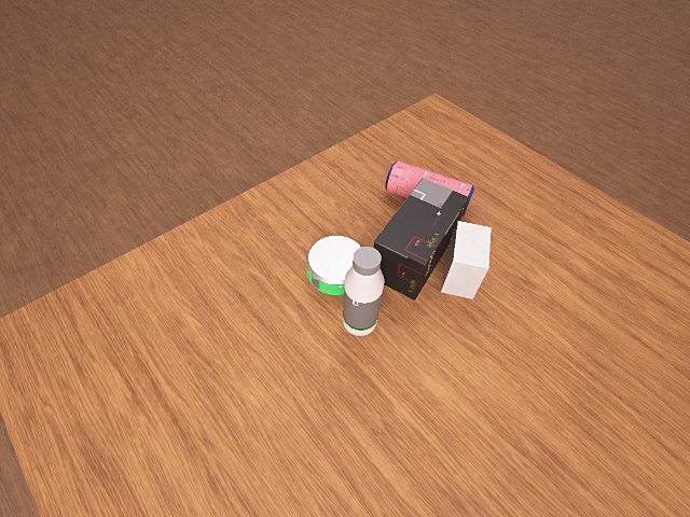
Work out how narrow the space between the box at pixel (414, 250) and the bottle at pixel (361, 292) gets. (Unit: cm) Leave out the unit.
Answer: 4.4
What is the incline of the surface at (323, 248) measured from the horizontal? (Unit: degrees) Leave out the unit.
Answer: 0
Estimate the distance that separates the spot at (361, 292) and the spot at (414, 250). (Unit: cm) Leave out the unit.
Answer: 10.4
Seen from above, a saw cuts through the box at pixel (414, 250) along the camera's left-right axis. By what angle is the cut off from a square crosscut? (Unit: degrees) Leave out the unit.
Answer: 30
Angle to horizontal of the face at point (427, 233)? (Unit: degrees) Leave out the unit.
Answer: 0
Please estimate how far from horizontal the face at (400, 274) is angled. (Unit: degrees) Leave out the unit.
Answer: 90
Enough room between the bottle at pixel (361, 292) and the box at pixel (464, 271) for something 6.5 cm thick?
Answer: yep
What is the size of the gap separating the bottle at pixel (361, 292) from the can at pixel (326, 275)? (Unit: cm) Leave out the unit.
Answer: 1.9
